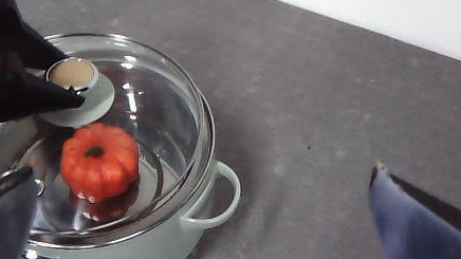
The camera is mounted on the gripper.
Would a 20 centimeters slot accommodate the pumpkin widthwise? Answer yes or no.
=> Yes
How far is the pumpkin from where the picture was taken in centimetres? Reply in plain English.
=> Around 47.1 centimeters.
